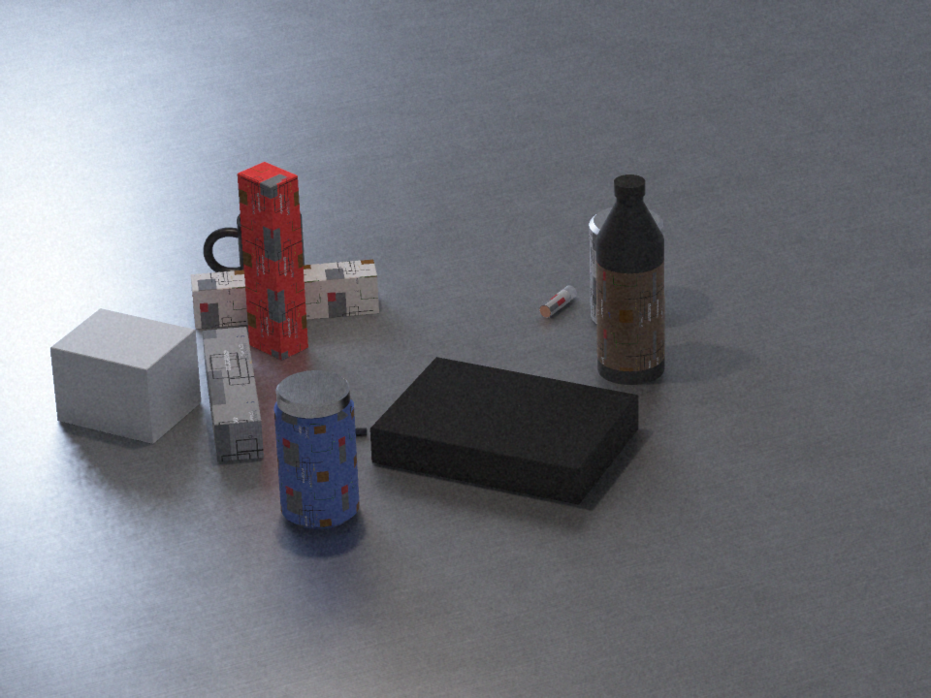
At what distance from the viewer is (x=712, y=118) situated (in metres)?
3.71

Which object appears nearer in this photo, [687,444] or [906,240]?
[687,444]

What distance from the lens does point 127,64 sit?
12.783ft

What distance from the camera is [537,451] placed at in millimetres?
2985

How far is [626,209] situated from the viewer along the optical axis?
3098 millimetres

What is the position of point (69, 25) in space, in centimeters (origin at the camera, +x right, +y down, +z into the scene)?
(-48.8, -39.9, 400.8)

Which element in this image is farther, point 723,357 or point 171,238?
point 171,238

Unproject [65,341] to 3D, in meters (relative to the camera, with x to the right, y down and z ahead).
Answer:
(-0.383, -0.007, 3.109)

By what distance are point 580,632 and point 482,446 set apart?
271 mm

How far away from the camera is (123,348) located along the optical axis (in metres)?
3.09

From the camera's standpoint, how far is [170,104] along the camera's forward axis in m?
3.79

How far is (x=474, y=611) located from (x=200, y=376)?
512 millimetres

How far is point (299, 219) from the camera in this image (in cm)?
318.5

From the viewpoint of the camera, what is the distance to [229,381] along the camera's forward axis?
3.11 m

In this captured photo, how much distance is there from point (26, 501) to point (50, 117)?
0.86 m

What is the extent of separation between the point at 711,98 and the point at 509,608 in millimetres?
1092
